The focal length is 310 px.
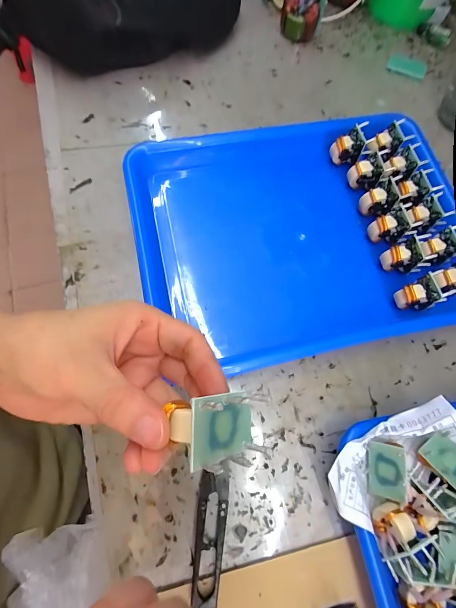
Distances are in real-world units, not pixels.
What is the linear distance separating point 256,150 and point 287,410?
0.267 m

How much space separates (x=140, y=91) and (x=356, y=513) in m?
0.482

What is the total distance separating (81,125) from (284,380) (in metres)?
0.363

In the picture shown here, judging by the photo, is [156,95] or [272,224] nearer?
[272,224]

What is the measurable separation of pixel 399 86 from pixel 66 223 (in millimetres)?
449

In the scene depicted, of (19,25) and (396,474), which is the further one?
(19,25)

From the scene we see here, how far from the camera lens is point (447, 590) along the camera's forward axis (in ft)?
0.711

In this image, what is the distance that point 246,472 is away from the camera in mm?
258

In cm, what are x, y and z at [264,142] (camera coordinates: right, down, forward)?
(3.9, -17.4, 33.5)

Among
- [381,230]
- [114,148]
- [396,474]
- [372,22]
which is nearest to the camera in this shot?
[396,474]

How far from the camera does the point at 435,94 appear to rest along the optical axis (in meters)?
0.408

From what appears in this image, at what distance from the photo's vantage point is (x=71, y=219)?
12.83 inches

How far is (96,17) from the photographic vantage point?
36.3 cm

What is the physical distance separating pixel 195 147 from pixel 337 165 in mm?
161

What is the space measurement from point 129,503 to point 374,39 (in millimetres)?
627

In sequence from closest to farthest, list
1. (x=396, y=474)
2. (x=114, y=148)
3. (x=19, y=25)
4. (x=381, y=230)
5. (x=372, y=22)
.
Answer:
(x=396, y=474), (x=381, y=230), (x=114, y=148), (x=19, y=25), (x=372, y=22)

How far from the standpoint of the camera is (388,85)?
16.06 inches

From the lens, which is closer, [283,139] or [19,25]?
[283,139]

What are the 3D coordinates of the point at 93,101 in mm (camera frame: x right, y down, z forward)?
(-161, -243, 375)

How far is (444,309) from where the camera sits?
287 mm

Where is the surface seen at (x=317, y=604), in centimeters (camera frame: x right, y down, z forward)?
(6.8, 22.9, 23.7)

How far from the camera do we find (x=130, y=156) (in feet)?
1.050

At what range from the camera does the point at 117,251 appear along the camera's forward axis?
31.8cm
